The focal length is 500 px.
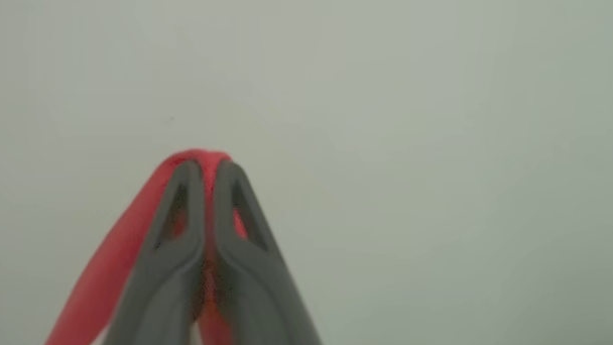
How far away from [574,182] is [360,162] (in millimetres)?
262

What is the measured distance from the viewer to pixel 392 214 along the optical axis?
22.87 inches

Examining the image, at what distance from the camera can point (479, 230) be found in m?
0.619

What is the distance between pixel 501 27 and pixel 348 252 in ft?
0.949

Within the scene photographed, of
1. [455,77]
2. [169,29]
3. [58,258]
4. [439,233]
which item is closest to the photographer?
[169,29]

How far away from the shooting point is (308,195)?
54.4 cm

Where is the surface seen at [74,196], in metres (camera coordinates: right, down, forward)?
(-0.231, 0.026, 0.472)

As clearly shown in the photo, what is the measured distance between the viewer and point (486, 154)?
586 mm

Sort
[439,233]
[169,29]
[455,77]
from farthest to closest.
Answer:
[439,233]
[455,77]
[169,29]

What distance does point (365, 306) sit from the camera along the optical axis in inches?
24.19

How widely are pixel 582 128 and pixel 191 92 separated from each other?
439mm

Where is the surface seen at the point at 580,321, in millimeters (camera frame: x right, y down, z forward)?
(340, 184, 709)

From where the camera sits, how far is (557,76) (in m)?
0.575

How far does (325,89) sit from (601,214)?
1.251 ft

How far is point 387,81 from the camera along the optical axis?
524mm

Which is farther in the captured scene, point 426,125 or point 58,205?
point 426,125

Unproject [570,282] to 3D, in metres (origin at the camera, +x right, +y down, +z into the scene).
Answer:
(0.317, 0.132, 0.681)

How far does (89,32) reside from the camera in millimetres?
422

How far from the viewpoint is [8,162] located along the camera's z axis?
1.446 ft

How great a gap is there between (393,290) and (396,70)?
0.843 feet

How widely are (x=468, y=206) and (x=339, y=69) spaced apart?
22.4 cm

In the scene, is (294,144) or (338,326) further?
(338,326)
